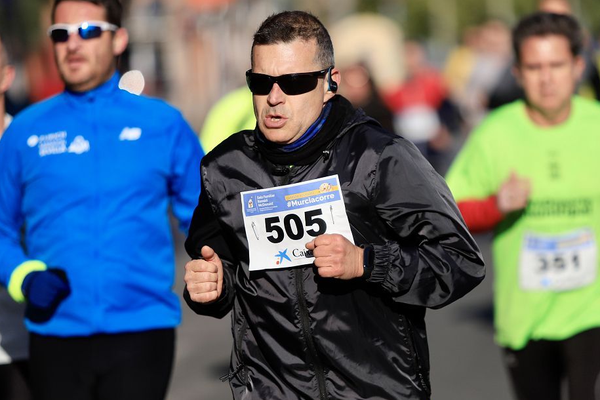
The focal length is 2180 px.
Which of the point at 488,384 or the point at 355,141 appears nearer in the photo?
the point at 355,141

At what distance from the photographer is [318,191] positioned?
248 inches

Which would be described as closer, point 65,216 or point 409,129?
point 65,216

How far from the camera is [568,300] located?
944 centimetres

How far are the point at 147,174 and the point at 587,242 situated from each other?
2089 mm

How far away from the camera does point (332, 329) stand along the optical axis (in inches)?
249

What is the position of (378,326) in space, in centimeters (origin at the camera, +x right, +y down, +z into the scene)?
(23, 37, 635)

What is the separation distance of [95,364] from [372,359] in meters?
2.15

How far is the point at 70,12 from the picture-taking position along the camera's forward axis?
28.5 feet

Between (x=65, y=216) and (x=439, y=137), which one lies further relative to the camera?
(x=439, y=137)

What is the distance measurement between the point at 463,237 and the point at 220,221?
842 millimetres

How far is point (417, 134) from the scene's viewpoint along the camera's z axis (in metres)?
33.0

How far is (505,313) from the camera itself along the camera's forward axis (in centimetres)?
962

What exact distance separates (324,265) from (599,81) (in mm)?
10789

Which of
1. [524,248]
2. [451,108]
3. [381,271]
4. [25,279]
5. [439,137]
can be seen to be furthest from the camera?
[451,108]

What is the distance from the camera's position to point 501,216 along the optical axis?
9247 mm

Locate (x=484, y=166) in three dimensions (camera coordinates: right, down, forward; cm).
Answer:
(83, -15, 979)

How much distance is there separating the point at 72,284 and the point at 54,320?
0.15m

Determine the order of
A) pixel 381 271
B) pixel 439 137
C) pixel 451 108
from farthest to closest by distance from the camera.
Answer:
pixel 451 108
pixel 439 137
pixel 381 271

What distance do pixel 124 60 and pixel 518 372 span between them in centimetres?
228

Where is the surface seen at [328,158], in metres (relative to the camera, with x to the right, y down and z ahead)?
(0.08, -0.12, 6.35)

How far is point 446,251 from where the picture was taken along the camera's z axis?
20.4 ft

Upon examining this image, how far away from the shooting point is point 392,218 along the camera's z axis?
625 cm
